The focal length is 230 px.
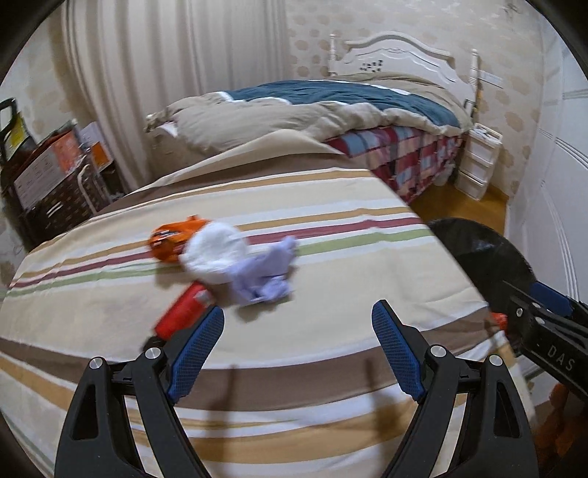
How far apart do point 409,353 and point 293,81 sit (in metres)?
2.094

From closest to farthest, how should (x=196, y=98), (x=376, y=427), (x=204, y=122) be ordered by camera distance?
(x=376, y=427) < (x=204, y=122) < (x=196, y=98)

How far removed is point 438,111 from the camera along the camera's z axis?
812 mm

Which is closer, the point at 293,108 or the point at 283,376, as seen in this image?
the point at 283,376

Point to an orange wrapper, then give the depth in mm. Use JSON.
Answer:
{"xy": [173, 238], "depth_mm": 168}

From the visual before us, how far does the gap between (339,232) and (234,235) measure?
97mm

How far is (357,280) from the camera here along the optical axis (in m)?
0.171

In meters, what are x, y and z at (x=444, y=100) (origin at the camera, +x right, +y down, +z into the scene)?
(1.034, -1.010, 1.054)

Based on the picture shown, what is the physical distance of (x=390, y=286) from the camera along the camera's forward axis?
0.537 feet

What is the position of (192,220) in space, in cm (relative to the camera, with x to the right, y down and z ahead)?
(-9.4, -2.5, 19.0)

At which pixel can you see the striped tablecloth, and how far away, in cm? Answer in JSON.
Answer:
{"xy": [331, 257], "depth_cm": 19.0}

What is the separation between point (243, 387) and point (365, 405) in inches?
2.95

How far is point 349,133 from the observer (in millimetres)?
478

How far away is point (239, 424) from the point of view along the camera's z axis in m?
0.100

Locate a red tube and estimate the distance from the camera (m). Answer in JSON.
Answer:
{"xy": [180, 316], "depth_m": 0.133}

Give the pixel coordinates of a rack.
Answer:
(48, 176)

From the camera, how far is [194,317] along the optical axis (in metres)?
0.139

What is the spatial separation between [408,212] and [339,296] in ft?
0.456

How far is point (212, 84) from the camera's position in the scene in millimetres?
1463

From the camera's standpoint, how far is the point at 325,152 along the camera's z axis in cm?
31.2

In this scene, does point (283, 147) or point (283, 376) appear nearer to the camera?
point (283, 376)
